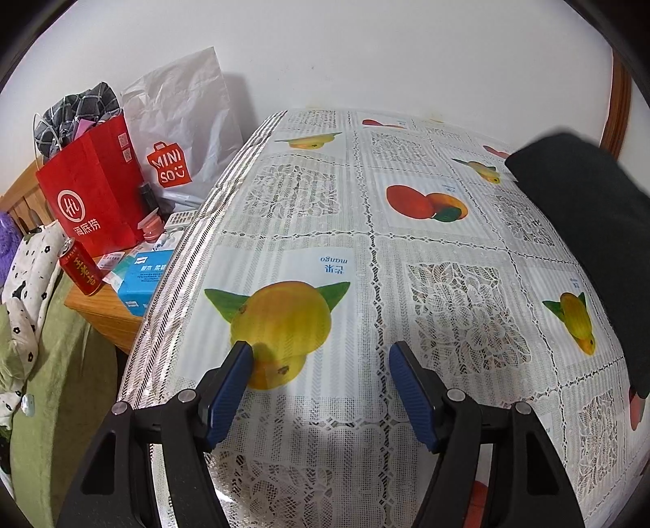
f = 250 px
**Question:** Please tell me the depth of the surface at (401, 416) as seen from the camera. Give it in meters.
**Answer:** about 0.098 meters

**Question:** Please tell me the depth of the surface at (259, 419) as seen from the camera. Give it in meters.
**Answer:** about 0.097 meters

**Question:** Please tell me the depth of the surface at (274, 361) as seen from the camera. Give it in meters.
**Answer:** about 0.116 meters

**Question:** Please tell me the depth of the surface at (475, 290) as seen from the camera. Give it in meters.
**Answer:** about 0.140 meters

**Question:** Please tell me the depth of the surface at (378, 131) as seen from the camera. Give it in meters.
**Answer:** about 0.322 meters

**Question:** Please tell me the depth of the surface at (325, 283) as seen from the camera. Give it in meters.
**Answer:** about 0.145 meters

